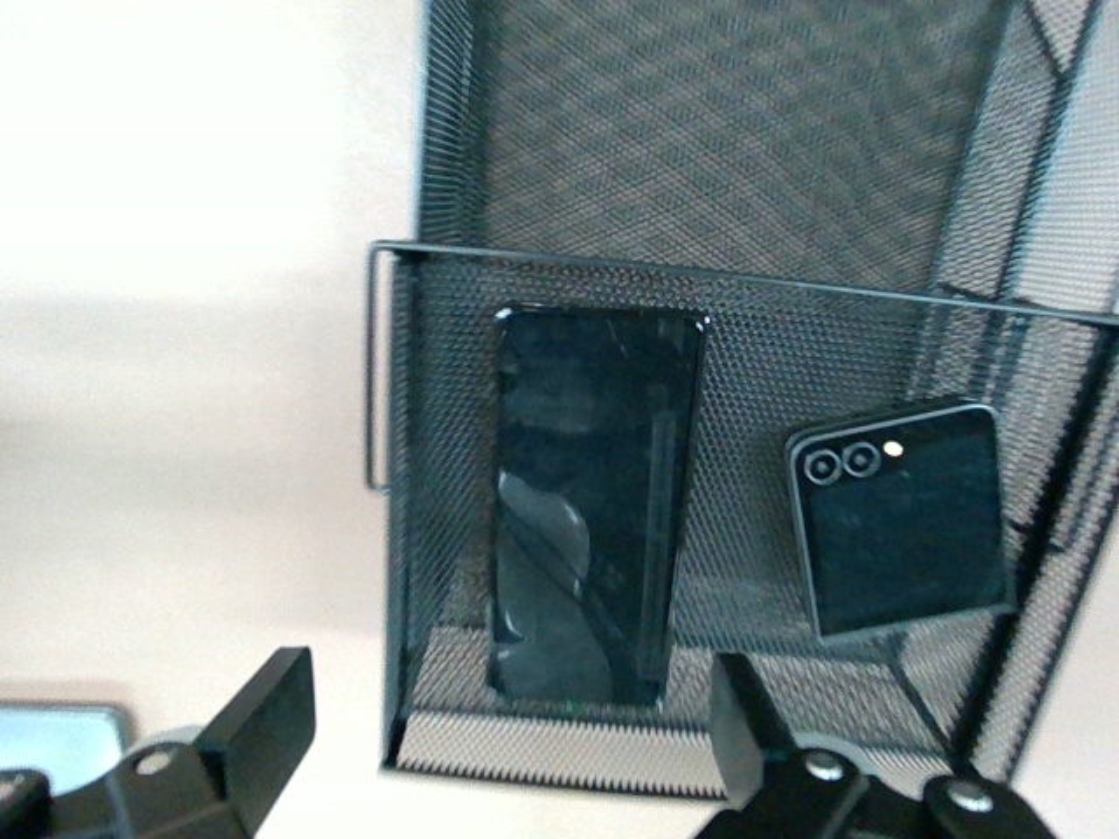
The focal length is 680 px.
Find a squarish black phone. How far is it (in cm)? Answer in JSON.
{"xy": [908, 518], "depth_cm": 23.9}
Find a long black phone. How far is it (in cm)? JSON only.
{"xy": [593, 507], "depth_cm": 25.2}
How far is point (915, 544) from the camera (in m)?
0.241
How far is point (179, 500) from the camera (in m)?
0.392
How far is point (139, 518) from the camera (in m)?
0.396
